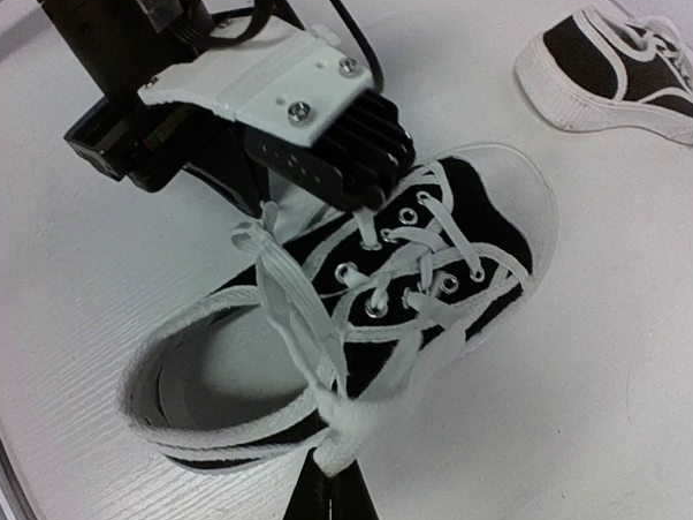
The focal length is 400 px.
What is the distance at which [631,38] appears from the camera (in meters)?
0.210

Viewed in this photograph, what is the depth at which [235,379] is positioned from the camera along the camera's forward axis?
17.0 centimetres

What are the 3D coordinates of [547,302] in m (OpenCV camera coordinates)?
(0.121, 0.025, 0.217)

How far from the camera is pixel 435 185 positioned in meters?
0.185

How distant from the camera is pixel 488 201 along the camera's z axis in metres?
0.193

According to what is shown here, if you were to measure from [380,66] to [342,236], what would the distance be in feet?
0.579

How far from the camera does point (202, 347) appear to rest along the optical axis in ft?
0.553

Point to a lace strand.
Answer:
(318,363)

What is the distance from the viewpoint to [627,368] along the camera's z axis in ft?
0.674

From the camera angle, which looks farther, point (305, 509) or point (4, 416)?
point (4, 416)

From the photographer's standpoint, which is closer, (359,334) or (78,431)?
(359,334)

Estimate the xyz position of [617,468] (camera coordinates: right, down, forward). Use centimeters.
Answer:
(17.2, 13.0, 18.6)

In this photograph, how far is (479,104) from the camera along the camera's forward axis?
0.259m

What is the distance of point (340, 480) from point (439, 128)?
229mm

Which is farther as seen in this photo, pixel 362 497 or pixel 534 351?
pixel 534 351

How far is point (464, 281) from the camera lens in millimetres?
174

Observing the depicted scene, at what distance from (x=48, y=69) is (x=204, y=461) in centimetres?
36.9

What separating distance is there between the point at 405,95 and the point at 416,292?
0.166m
